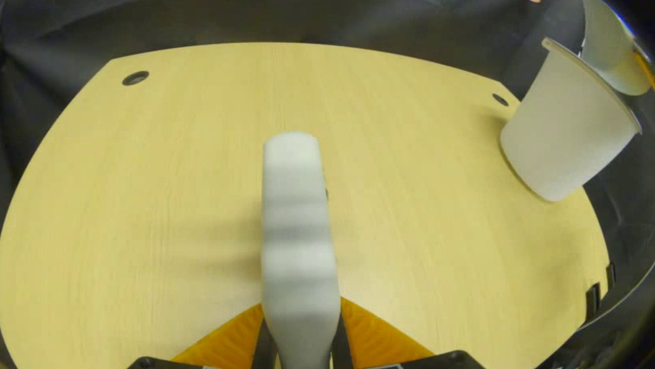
Tell me the distance from the viewpoint to the white broom at column 297, row 238. 11.4 centimeters
Tell me the distance from the viewpoint to the light wood desktop at column 146, row 214. 22.0 centimeters
Tell me the distance from the viewpoint to point column 159, row 167. 25.8 centimeters
